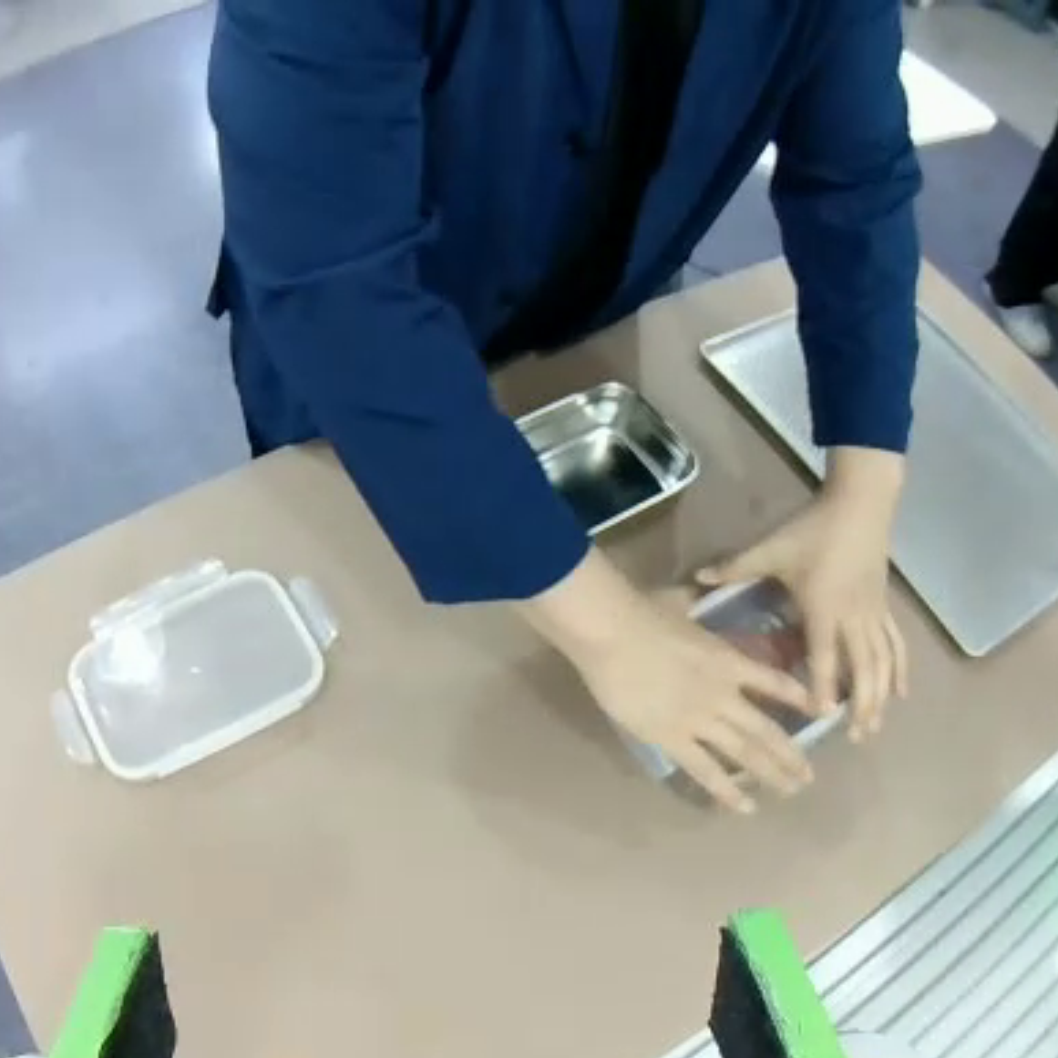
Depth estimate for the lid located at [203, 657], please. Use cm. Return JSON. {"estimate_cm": 76.3}
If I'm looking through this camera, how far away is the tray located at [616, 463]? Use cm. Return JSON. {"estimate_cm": 86.8}
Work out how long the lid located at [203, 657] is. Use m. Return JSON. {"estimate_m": 0.228}
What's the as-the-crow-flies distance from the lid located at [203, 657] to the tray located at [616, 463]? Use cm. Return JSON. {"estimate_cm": 39.9}
